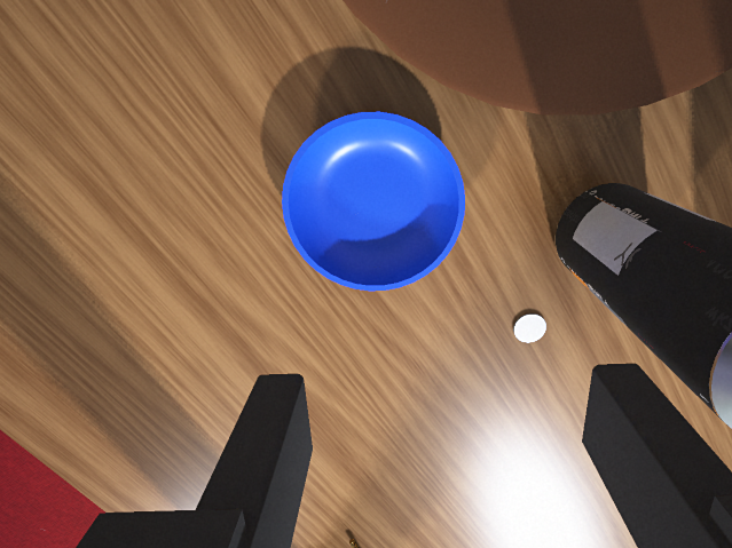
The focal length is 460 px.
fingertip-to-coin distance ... 17 cm
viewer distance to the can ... 13 cm
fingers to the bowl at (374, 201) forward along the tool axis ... 14 cm
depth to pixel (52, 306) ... 26 cm
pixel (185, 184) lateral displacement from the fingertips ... 12 cm left
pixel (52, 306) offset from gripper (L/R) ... 20 cm left
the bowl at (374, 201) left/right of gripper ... Left
